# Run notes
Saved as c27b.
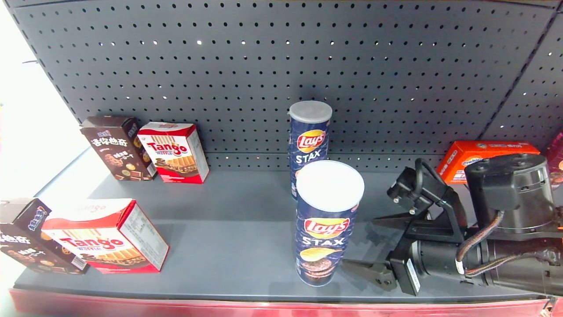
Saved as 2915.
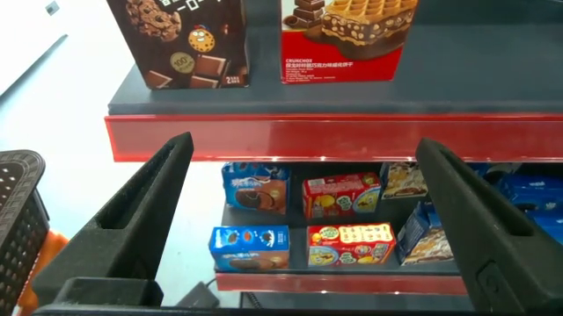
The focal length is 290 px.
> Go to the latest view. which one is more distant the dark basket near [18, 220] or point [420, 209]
point [420, 209]
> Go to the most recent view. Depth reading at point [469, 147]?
23.1 cm
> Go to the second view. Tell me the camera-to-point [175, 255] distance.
119.3 cm
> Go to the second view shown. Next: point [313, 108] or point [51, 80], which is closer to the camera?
point [313, 108]
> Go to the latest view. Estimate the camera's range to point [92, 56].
211.6 cm
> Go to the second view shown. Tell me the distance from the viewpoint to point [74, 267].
6.6 cm
